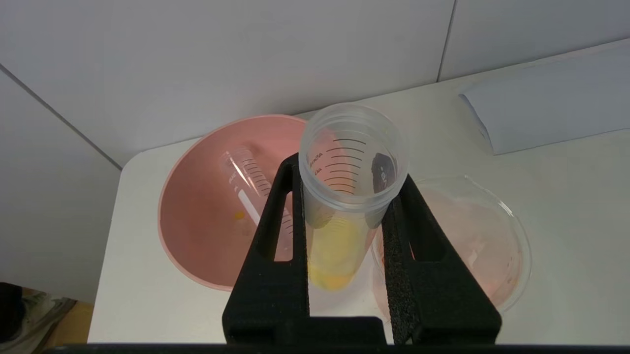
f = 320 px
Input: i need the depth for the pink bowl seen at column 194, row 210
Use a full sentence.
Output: Relative to the camera, the pink bowl seen at column 194, row 210 sits at a depth of 10.8 inches.
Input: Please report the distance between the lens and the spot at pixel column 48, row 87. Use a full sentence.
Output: The picture puts the spot at pixel column 48, row 87 at a depth of 11.2 inches.
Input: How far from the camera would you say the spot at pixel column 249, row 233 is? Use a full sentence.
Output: The distance between the camera and the spot at pixel column 249, row 233 comes out to 11.6 inches.
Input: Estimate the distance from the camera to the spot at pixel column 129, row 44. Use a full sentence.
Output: Seen from the camera, the spot at pixel column 129, row 44 lies at a depth of 10.5 inches.
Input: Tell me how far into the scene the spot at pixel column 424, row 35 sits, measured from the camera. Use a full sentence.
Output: The spot at pixel column 424, row 35 sits 12.6 inches from the camera.
